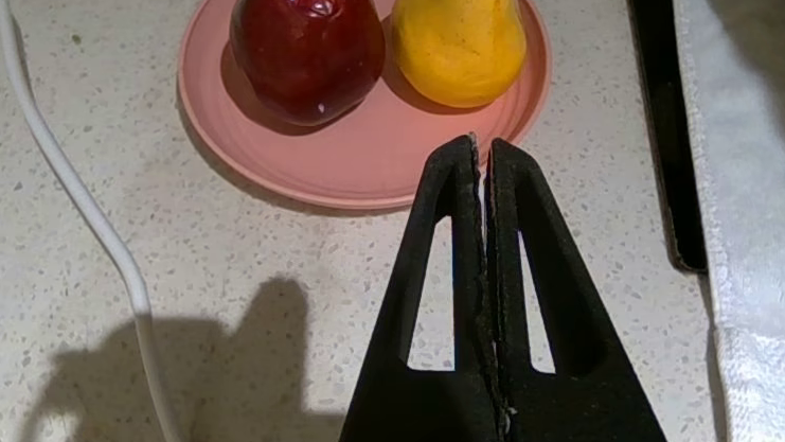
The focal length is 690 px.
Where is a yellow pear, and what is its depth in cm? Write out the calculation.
Location: (459, 35)
Edges: (392, 30), (519, 19)
Size in the image = sqrt((519 - 392)^2 + (30 - 19)^2) = 127 px
Real size ≈ 6.3 cm
Distance = focal length * real size / size in the image = 690 * 6.3 / 127 = 34.2 cm
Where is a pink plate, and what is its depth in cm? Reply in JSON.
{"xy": [345, 165], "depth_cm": 35.7}
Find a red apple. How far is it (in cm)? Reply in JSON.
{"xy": [307, 40], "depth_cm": 31.5}
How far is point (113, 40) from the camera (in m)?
0.41
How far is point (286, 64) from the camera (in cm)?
31.9
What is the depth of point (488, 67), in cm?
34.7
